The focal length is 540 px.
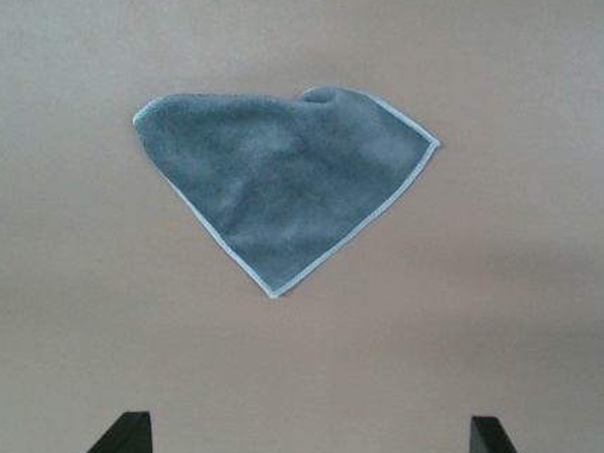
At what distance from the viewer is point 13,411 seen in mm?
638

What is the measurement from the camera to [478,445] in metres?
0.132

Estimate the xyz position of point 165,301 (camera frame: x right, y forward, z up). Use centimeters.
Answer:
(-14.5, 59.7, -8.1)

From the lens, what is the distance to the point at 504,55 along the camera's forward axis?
0.516m

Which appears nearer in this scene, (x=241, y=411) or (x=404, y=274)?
(x=404, y=274)

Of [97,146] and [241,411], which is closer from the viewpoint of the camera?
[97,146]

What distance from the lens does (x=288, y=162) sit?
1.803 feet

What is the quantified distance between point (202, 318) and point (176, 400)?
10.4 cm

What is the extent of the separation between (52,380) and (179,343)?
153 millimetres

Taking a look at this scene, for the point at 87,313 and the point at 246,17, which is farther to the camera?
the point at 87,313

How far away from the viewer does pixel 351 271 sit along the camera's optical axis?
57.3cm

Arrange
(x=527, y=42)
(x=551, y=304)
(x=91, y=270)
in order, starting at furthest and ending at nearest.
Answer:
1. (x=91, y=270)
2. (x=551, y=304)
3. (x=527, y=42)

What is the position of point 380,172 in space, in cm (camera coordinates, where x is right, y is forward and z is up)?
(8.1, 54.6, 5.5)

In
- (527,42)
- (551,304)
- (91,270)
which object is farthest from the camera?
(91,270)

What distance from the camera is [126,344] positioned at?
611mm

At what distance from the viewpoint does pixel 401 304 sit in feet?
1.884

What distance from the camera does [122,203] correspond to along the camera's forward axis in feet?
1.904

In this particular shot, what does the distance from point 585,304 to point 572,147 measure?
0.169 meters

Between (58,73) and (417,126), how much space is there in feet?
1.188

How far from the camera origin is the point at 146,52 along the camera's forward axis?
0.548m

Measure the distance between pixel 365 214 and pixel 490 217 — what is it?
0.130m

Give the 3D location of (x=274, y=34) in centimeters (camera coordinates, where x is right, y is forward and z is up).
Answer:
(-2.6, 53.4, 18.8)

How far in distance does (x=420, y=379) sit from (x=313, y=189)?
0.241 meters
